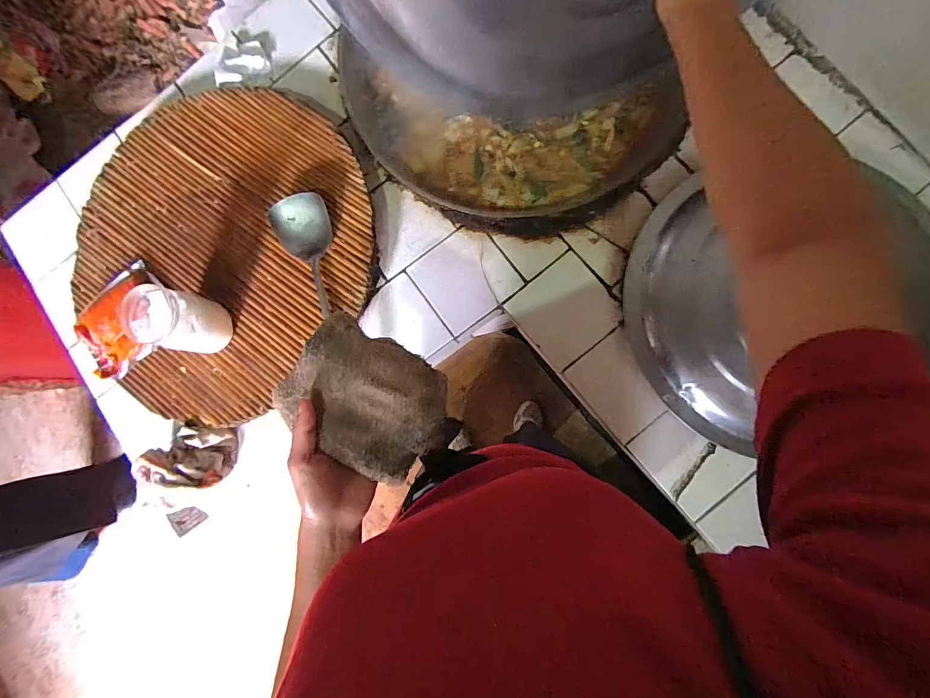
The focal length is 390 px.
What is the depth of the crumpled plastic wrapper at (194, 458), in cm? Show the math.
Edges: (139, 456), (238, 455)
True size ≈ 16.5 cm
Size in pixels = sqrt((238 - 139)^2 + (456 - 455)^2) = 99 px
Distance = focal length * true size / size in pixels = 390 * 16.5 / 99 = 65.0 cm
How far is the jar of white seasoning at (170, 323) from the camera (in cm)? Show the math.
Edges: (120, 311), (233, 327)
True size ≈ 17.4 cm
Size in pixels = sqrt((233 - 120)^2 + (327 - 311)^2) = 114 px
Distance = focal length * true size / size in pixels = 390 * 17.4 / 114 = 59.5 cm
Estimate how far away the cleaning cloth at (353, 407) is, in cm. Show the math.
Edges: (305, 343), (449, 443)
True size ≈ 17.6 cm
Size in pixels = sqrt((449 - 305)^2 + (443 - 343)^2) = 175 px
Distance = focal length * true size / size in pixels = 390 * 17.6 / 175 = 39.2 cm
